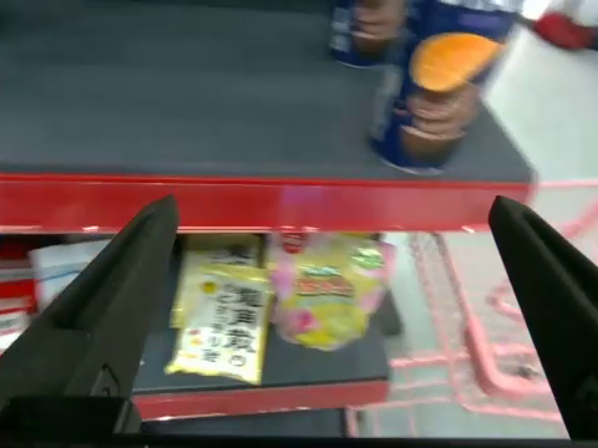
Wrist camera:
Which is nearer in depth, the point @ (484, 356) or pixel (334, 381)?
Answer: The point @ (484, 356).
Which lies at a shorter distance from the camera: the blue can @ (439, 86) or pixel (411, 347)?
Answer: The blue can @ (439, 86).
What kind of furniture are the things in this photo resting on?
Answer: Dark shelves with red edges
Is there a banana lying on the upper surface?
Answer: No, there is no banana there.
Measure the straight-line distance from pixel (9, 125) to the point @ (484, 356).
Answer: 47.7 centimeters.
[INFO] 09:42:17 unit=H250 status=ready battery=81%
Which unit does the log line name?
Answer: The log line names unit H250.
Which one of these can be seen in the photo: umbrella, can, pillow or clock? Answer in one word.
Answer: Can
